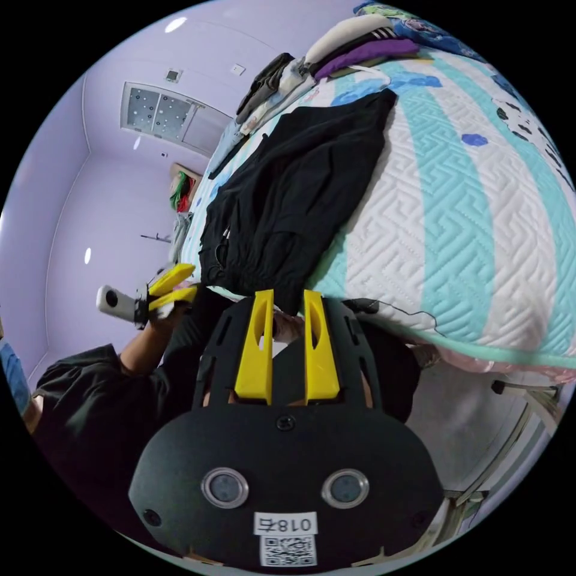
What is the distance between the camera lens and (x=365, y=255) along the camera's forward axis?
0.147 metres

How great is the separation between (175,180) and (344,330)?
9.759ft

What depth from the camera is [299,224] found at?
0.186 metres

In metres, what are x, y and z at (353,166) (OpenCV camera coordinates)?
(0.068, -0.135, 0.142)

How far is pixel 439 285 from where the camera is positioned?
0.320 ft

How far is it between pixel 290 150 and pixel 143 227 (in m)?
2.859

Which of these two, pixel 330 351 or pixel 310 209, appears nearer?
pixel 330 351

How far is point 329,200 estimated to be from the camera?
0.538ft

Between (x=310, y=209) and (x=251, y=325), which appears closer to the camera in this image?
(x=251, y=325)

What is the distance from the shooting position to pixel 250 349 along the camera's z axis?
0.075m

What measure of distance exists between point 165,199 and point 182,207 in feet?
1.224

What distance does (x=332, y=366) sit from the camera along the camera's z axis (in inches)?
2.69

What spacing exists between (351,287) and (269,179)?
0.215 metres

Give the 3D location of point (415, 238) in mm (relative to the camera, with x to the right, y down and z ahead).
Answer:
(103, -45, 111)

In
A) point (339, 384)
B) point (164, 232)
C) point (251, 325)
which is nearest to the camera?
point (339, 384)

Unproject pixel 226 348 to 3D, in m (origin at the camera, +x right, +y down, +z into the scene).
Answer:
(-0.030, 0.026, 0.076)

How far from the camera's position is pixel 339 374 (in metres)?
0.065

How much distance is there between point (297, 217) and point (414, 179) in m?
0.134

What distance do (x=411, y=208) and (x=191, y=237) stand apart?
2.859 feet

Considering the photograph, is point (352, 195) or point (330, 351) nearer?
point (330, 351)

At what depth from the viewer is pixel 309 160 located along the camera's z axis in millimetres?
176

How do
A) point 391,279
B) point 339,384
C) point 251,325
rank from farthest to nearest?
point 391,279, point 251,325, point 339,384

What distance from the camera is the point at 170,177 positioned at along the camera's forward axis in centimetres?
188.9
